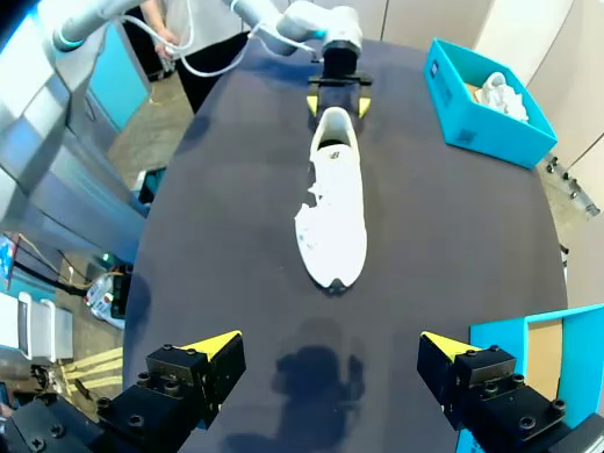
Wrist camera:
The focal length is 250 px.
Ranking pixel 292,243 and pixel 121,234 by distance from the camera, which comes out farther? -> As for pixel 292,243 and pixel 121,234, the farther away is pixel 121,234.
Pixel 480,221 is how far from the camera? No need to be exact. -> In this image, the depth of pixel 480,221 is roughly 40 cm.
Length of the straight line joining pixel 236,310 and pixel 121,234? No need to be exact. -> The real-world distance between pixel 236,310 and pixel 121,234 is approximately 59 cm.
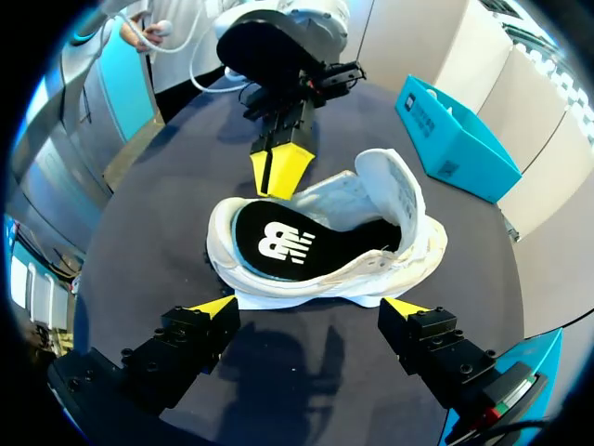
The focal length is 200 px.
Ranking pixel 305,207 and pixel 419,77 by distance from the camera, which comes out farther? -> As for pixel 305,207 and pixel 419,77, the farther away is pixel 419,77.
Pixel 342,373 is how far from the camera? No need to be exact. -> In this image, the depth of pixel 342,373 is roughly 18 cm.
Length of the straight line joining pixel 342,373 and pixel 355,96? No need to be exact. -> The real-world distance between pixel 342,373 and pixel 355,96 is approximately 70 cm.
